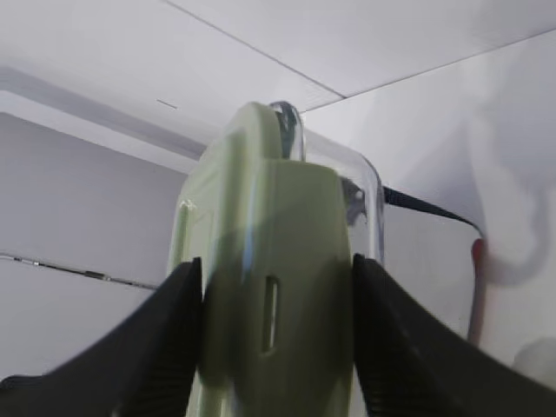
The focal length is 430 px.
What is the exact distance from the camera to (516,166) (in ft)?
1.200

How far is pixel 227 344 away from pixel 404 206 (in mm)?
266

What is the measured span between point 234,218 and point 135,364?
0.055 metres

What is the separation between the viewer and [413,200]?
353 mm

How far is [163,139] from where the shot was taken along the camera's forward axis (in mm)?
1147

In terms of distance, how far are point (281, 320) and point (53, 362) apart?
3.711 feet

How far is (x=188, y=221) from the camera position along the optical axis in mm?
177

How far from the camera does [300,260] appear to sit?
0.109m

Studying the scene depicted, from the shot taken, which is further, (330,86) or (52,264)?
(52,264)

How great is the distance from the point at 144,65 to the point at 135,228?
0.579 metres

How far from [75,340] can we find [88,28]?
0.776 m

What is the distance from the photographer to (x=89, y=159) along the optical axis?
112.4 cm

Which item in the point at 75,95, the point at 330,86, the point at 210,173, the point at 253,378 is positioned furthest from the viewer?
the point at 75,95

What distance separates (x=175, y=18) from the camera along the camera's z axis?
52.6cm

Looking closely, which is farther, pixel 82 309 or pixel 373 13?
pixel 82 309

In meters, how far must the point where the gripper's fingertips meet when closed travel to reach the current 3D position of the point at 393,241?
0.223

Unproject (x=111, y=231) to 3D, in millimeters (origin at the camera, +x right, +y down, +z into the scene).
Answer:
(-443, 102, 1126)

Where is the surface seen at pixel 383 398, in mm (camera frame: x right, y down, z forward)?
(21, 42, 88)

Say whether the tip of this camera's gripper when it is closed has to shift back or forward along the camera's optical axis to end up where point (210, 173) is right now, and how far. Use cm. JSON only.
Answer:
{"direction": "forward", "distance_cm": 3.3}

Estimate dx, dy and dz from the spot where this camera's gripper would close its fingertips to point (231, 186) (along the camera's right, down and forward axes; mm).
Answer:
(-13, -27, 3)

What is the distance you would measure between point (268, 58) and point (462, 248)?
1.158ft

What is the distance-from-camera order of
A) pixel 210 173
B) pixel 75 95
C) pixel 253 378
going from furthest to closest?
1. pixel 75 95
2. pixel 210 173
3. pixel 253 378

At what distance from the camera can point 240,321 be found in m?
0.104

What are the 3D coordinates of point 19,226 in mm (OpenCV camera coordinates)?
(-622, 80, 1027)

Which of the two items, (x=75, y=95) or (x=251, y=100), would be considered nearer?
(x=251, y=100)

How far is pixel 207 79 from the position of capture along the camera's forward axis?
2.251 ft

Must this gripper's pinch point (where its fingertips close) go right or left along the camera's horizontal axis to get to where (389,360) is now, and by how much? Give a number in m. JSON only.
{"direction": "right", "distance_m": 0.022}
